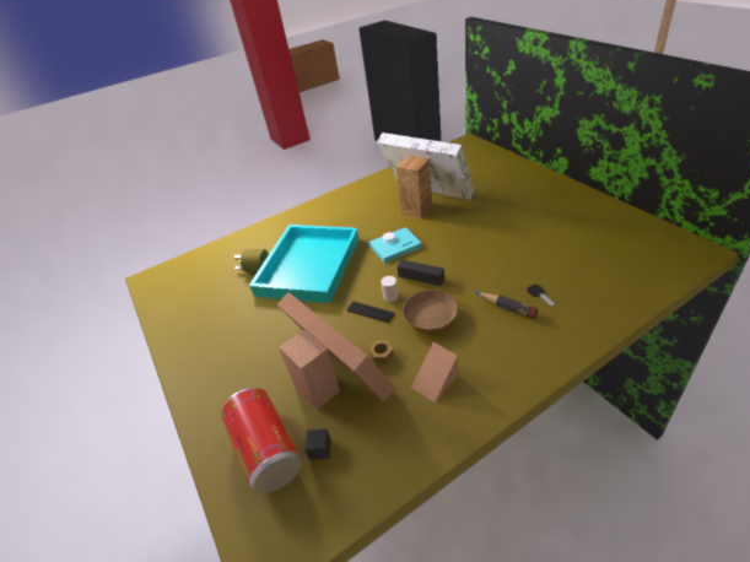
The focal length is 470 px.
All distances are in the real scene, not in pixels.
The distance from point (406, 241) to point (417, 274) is 111 mm.
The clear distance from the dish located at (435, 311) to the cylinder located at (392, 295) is 29 mm.
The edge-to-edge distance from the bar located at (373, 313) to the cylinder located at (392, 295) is 22 mm.
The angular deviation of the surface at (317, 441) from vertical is 90 degrees.
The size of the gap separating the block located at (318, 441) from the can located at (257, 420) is 8 mm.
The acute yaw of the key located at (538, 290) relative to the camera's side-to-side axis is 65 degrees.
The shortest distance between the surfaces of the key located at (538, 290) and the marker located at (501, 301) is 30 mm.
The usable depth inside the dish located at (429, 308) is 15 mm.
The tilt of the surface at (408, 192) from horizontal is 90 degrees.
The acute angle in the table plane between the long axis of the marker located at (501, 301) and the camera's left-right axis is 37 degrees.
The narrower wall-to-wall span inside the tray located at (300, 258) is 138 mm.
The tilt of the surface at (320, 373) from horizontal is 90 degrees.
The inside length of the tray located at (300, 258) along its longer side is 175 mm.
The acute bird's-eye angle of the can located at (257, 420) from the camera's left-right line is 59 degrees.
